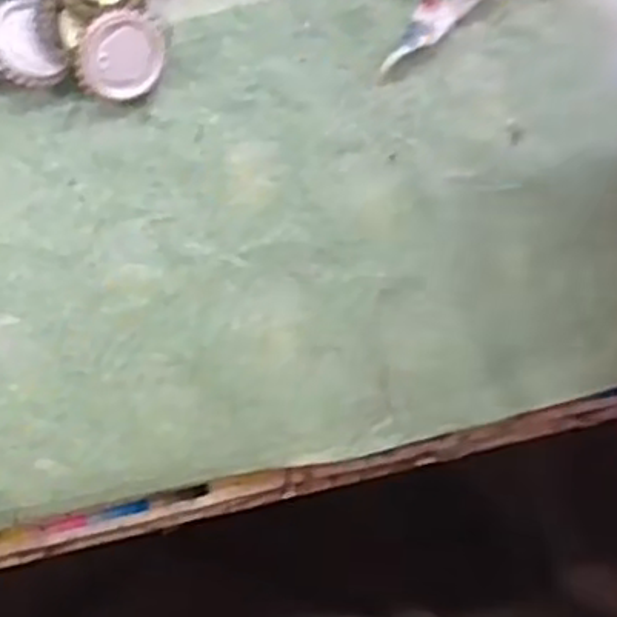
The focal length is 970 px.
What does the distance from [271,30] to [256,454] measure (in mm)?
134

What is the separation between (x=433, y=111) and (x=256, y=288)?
0.260 feet

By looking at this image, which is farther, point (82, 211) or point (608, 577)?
point (608, 577)

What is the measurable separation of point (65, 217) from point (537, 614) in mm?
276

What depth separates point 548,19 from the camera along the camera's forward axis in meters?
0.318

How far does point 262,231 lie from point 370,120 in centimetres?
4.9

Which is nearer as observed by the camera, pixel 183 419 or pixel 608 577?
pixel 183 419

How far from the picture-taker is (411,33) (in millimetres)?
307

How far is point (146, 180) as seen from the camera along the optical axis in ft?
1.003

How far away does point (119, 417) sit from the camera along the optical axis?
0.302 metres

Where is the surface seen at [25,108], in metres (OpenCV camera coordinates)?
(-0.090, -0.063, 0.303)

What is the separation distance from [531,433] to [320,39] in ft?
0.473

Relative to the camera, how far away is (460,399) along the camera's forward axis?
1.006 ft

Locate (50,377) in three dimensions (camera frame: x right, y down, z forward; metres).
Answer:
(-0.081, 0.022, 0.300)

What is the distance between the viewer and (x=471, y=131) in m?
0.313

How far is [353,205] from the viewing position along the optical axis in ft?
1.007

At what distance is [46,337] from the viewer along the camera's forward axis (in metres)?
0.300

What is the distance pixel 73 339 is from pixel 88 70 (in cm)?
8.2

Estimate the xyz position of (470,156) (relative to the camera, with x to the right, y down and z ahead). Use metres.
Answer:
(0.051, -0.048, 0.313)

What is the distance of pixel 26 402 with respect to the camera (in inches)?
11.74
